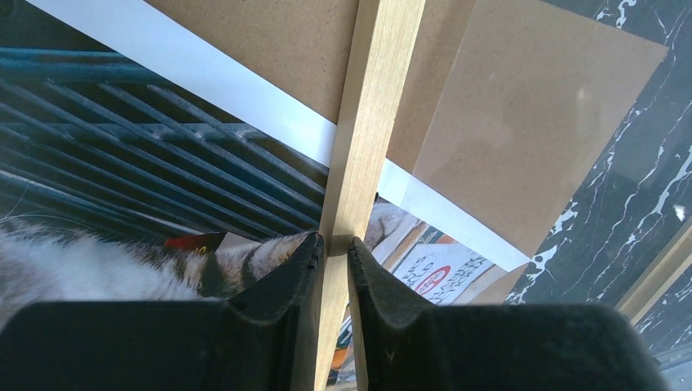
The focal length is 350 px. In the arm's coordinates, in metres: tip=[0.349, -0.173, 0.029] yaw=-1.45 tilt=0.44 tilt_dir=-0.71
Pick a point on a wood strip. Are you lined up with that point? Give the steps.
Wood strip: at (388, 18)
Spot straight below the gripper: (333, 240)
Offset right in the image ≈ 0.019 m
Offset up in the image ≈ 0.083 m
Image right, in the arm's axes = (cos(yaw), sin(yaw)) = (cos(-1.45), sin(-1.45)) = (0.121, -0.993)
Image up, in the arm's axes = (-sin(yaw), cos(yaw)) = (0.993, 0.121)
Move = offset right × image right + offset up × image up = 0.019 × (0.121, -0.993) + 0.083 × (0.993, 0.121) = (0.085, -0.009) m
Target = tip + move = (0.349, -0.173) + (0.085, -0.009) = (0.434, -0.182) m
Distance to move = √(0.085² + (-0.009)²) = 0.085 m
Lined up (within 0.02 m)? 0.085 ≥ 0.02, so no
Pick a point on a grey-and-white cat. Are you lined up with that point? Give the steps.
Grey-and-white cat: at (61, 266)
Spot straight below the gripper: (333, 240)
Offset right in the image ≈ -0.101 m
Offset up in the image ≈ 0.005 m, ignoring height (the point only appears below the landing spot because of the viewpoint)
Image right, in the arm's axes = (cos(yaw), sin(yaw)) = (cos(-1.45), sin(-1.45)) = (0.121, -0.993)
Image up, in the arm's axes = (-sin(yaw), cos(yaw)) = (0.993, 0.121)
Move = offset right × image right + offset up × image up = -0.101 × (0.121, -0.993) + 0.005 × (0.993, 0.121) = (-0.007, 0.101) m
Target = tip + move = (0.349, -0.173) + (-0.007, 0.101) = (0.342, -0.072) m
Distance to move = √((-0.007)² + 0.101²) = 0.101 m
Lined up (within 0.02 m)? 0.101 ≥ 0.02, so no
